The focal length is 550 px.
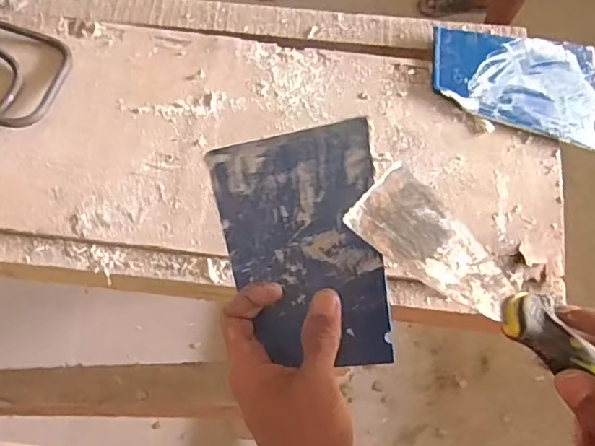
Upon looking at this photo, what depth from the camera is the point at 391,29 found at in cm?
51.1

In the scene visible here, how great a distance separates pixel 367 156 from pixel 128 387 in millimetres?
299

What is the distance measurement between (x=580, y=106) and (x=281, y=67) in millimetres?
261

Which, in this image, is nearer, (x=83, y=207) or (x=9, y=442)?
(x=83, y=207)

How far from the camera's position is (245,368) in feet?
0.992

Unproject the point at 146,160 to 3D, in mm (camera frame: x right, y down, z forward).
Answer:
(-122, -50, 448)

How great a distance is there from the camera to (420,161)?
452 mm

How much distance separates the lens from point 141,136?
45.6 centimetres

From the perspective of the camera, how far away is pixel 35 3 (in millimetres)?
525

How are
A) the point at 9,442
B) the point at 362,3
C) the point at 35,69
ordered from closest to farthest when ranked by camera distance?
the point at 35,69
the point at 9,442
the point at 362,3

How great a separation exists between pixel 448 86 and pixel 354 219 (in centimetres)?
26.4

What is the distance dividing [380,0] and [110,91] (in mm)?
1615

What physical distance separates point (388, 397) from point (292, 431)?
1103mm

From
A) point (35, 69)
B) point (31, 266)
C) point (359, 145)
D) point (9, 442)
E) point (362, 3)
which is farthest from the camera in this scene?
point (362, 3)

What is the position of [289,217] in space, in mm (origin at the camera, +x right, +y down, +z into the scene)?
(-5, -3, 337)

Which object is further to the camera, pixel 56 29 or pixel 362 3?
pixel 362 3

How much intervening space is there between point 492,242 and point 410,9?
1.682 metres

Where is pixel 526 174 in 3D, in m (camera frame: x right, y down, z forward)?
(0.190, -0.040, 0.451)

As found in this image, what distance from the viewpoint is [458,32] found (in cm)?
50.0

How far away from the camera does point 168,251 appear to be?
0.424m

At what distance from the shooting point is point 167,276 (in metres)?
0.421

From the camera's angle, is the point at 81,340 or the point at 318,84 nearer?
the point at 318,84

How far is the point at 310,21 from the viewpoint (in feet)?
1.695
